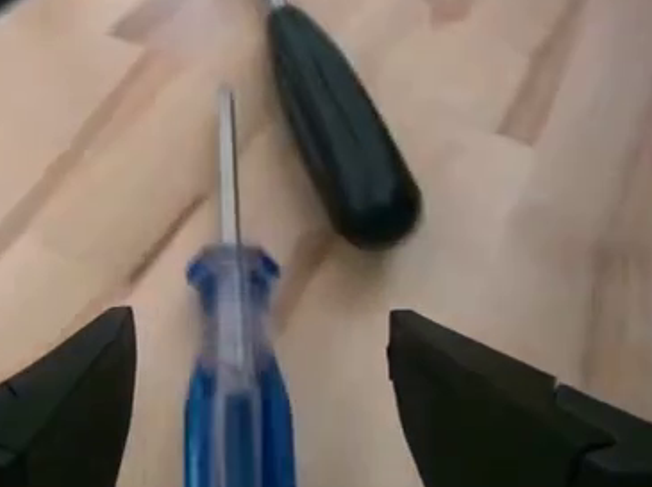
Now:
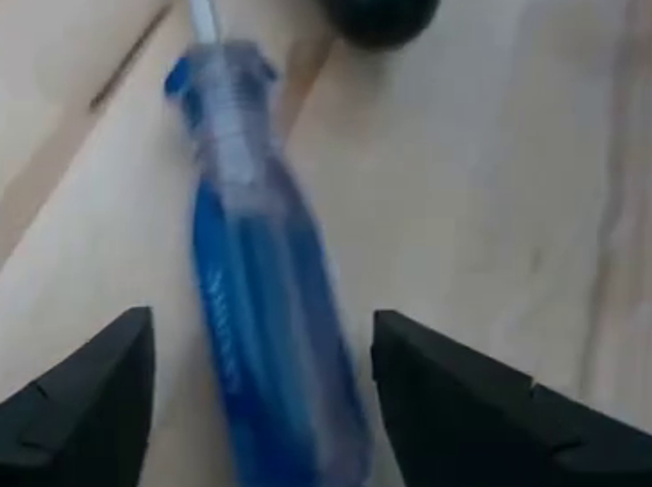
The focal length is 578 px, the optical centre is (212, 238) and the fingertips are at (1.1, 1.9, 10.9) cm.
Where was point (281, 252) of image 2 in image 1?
[255, 429]
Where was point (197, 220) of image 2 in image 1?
[191, 393]
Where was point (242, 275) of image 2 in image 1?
[219, 446]
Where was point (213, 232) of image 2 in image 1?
[200, 409]
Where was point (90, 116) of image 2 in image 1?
[127, 287]
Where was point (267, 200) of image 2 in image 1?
[251, 383]
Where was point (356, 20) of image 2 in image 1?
[348, 227]
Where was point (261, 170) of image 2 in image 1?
[250, 356]
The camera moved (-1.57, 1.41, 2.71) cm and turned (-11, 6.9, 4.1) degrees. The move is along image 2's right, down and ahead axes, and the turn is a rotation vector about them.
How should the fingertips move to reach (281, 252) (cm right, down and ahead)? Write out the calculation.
Match in image 1: (255, 429)
Lens distortion: small
Corrected for the turn = (255, 429) rotated by (11, -6.9, -4.1) degrees = (194, 311)
Shift in x = 194 - 281 = -87 px
Pixels from centre = 194 - 212 = -18 px
Depth = (focal length * move right - pixels from centre * move ahead) / shift = (578 * (-1.57) - (-18) * 2.71) / (-87) = (-907.46 - (-48.78)) / (-87) = -858.68 / (-87) = 9.9 cm
Right of the camera = (x - centre x) * depth / focal length = (281 - 212) * 9.9 / 578 = 1.2 cm
Down from the camera = (y - centre y) * depth / focal length = (252 - 238) * 9.9 / 578 = 0.2 cm
From the fingertips = (right, down, depth) - fingertips = (1.2, 0.2, 9.9) - (1.1, 1.9, 10.9) = (0.1, -1.7, -1.0) cm
Would the fingertips close on that exact spot? no
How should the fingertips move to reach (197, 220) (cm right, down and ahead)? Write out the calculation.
Match in image 1: (191, 393)
Lens distortion: small
Corrected for the turn = (191, 393) rotated by (11, -6.9, -4.1) degrees = (129, 283)
Shift in x = 129 - 197 = -68 px
Pixels from centre = 129 - 212 = -83 px
Depth = (focal length * move right - pixels from centre * move ahead) / shift = (578 * (-1.57) - (-83) * 2.71) / (-68) = (-907.46 - (-224.93)) / (-68) = -682.53 / (-68) = 10.0 cm
Right of the camera = (x - centre x) * depth / focal length = (197 - 212) * 10.0 / 578 = -0.3 cm
Down from the camera = (y - centre y) * depth / focal length = (220 - 238) * 10.0 / 578 = -0.3 cm
From the fingertips = (right, down, depth) - fingertips = (-0.3, -0.3, 10.0) - (1.1, 1.9, 10.9) = (-1.4, -2.2, -0.9) cm
Would the fingertips close on that exact spot? no
